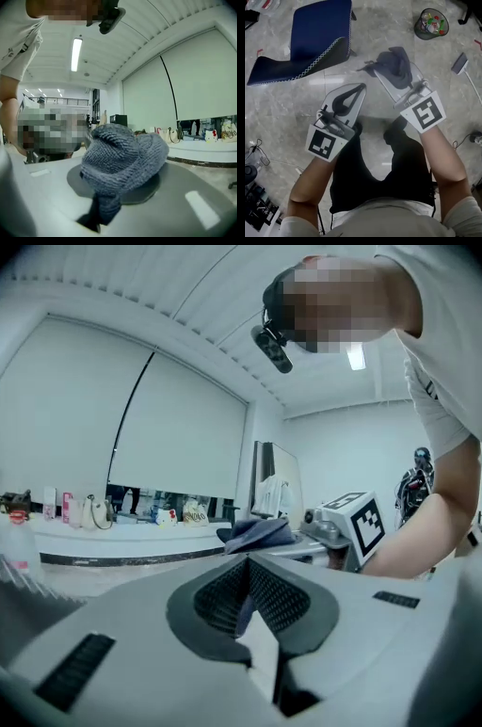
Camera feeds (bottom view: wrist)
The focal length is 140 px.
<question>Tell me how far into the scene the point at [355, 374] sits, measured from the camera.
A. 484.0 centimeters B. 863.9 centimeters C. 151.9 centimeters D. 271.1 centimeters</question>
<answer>C.</answer>
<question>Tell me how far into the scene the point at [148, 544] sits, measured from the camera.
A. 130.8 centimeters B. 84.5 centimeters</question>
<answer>A.</answer>
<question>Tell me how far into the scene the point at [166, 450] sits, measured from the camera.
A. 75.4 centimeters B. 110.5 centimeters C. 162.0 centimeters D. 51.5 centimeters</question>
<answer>C.</answer>
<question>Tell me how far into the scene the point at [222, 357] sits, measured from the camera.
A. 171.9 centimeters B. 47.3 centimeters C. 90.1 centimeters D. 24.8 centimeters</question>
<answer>A.</answer>
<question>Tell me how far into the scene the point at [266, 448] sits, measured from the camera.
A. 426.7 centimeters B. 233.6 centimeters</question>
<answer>B.</answer>
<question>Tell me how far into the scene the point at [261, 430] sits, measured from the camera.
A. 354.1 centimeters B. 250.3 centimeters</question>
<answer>B.</answer>
